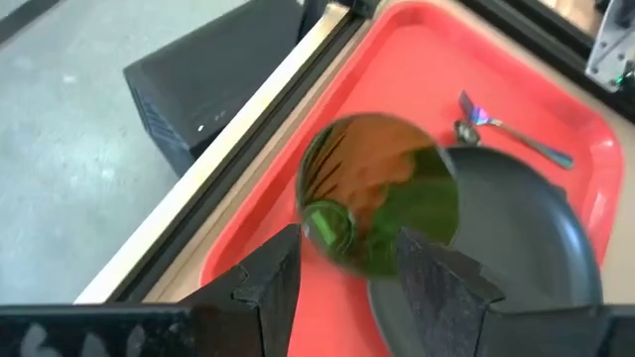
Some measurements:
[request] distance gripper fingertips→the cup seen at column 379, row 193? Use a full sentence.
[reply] The gap from the gripper tips to the cup seen at column 379, row 193 is around 9 cm.
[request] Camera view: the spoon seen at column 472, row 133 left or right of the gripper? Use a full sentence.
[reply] Horizontally, the spoon seen at column 472, row 133 is offset from the gripper to the right.
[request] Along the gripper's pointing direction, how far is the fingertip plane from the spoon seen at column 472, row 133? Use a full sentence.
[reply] In the pointing direction, the distance still to close between the jaws and the spoon seen at column 472, row 133 is 27 cm.
